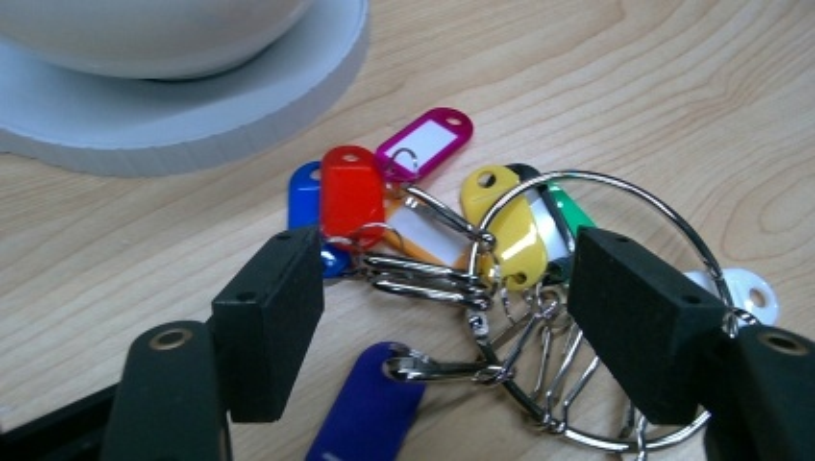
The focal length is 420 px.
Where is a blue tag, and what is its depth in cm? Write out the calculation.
Pixel: (370, 419)
Opposite edges: (339, 396), (406, 431)
Size in pixels = sqrt((406 - 339)**2 + (431 - 396)**2) = 76 px
True size ~ 2.1 cm
Distance from the camera = focal length * true size / size in pixels = 420 * 2.1 / 76 = 11.6 cm
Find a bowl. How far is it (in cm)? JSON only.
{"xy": [127, 39], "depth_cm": 11.1}
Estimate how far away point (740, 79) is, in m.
0.195
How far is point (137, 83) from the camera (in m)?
0.155
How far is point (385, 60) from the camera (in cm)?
18.7
